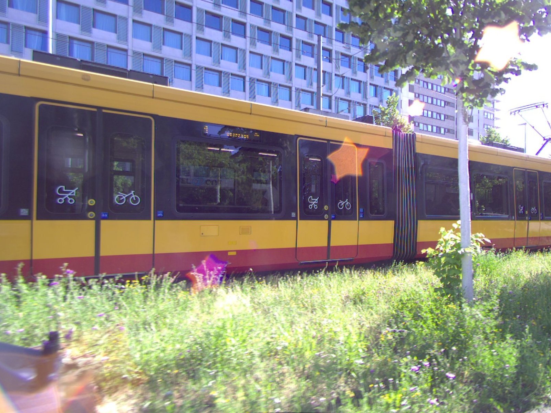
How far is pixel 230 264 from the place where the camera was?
602cm

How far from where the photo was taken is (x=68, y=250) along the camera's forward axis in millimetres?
4910

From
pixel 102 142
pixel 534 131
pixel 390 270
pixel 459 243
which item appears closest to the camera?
pixel 459 243

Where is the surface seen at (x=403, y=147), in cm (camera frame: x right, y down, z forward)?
(309, -137, 800)

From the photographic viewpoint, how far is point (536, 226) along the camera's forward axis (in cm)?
1082

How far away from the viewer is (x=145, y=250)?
5401mm

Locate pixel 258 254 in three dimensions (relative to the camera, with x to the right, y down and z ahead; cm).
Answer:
(-30, 84, 627)

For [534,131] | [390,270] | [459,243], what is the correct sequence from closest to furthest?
1. [459,243]
2. [390,270]
3. [534,131]

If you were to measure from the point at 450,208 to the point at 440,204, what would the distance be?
3.46ft

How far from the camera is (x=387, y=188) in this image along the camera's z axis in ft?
25.6

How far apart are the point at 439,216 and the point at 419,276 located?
2.57 meters

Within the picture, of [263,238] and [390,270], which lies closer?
[263,238]

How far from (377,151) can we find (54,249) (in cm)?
631

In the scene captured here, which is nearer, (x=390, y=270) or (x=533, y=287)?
(x=533, y=287)

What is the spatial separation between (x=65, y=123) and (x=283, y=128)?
350cm

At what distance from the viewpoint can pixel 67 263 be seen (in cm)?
492

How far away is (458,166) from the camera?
4312 mm

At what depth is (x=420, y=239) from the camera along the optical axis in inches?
322

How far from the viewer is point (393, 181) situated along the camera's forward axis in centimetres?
791

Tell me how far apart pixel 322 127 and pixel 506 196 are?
8.06 m

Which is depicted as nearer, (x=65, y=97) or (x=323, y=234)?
(x=65, y=97)

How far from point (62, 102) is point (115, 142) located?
862mm

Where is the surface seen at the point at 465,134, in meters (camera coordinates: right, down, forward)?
(2.51, -0.92, 4.36)
